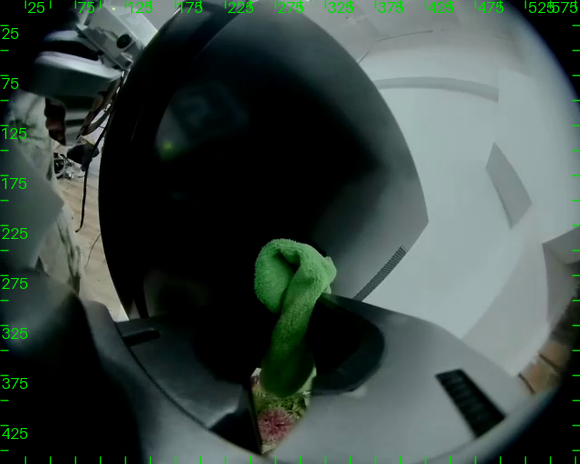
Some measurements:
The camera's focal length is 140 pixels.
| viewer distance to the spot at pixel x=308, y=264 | 7.6 centimeters. |
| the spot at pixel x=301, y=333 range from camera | 6.7 centimeters. |
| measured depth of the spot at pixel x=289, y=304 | 7.3 centimeters. |
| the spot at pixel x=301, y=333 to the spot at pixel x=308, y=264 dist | 4.1 centimeters. |
